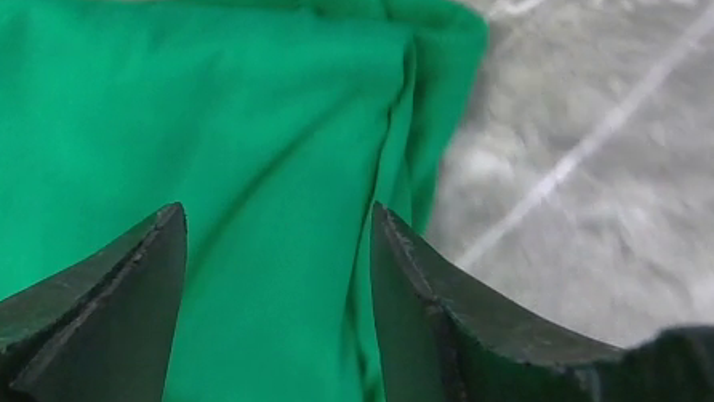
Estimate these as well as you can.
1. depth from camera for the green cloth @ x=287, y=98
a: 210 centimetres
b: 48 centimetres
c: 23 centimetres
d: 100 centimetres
c
